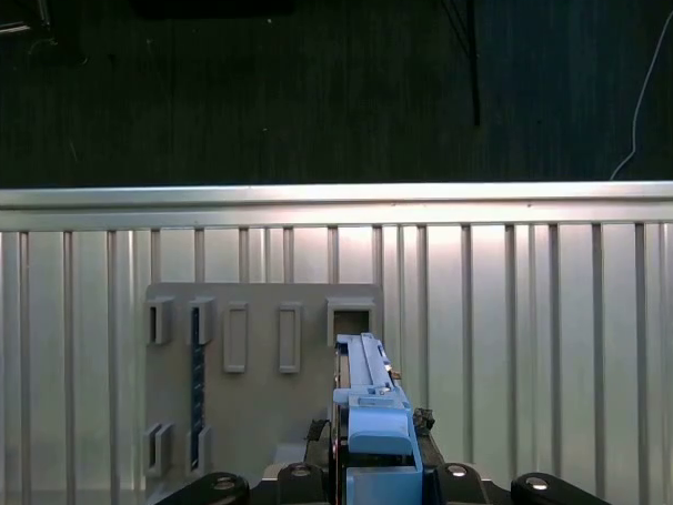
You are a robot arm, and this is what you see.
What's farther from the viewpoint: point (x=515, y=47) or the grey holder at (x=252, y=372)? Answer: point (x=515, y=47)
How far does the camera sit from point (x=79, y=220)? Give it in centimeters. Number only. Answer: 39.2
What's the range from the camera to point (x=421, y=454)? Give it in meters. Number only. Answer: 0.126
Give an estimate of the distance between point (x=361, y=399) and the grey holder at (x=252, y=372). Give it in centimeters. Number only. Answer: 25.8
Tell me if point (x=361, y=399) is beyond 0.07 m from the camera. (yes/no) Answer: yes
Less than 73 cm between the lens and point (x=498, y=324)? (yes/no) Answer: yes
